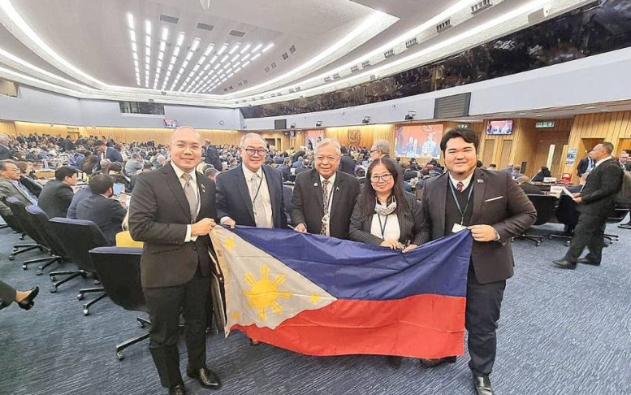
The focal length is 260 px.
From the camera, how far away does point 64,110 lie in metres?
19.2

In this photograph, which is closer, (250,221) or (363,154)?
(250,221)

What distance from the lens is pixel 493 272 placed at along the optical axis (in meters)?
1.70

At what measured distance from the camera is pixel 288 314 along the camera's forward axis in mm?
1987

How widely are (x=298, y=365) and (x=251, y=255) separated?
1.02m

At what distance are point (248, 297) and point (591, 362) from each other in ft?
9.41

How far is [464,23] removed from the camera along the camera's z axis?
709 centimetres

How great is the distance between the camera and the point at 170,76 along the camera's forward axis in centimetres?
1691

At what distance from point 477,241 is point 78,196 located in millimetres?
4164

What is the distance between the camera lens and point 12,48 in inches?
396

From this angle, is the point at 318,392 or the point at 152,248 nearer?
the point at 152,248

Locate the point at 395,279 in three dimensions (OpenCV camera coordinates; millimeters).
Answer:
(575, 595, 1881)

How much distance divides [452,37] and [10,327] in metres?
11.8

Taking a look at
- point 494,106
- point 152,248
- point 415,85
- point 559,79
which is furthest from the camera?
point 415,85

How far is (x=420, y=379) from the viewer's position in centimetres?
201

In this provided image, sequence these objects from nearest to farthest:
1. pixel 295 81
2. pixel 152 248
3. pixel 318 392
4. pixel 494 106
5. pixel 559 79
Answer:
pixel 152 248 → pixel 318 392 → pixel 559 79 → pixel 494 106 → pixel 295 81

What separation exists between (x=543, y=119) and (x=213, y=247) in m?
13.6

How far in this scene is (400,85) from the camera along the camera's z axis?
1285 cm

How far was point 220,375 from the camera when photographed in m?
2.06

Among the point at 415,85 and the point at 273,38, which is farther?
the point at 415,85

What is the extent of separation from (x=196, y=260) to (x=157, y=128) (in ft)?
94.2

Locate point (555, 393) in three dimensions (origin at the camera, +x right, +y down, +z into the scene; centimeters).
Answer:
(174, 142, 187)

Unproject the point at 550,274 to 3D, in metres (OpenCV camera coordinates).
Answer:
(3.34, 1.09, 3.69)
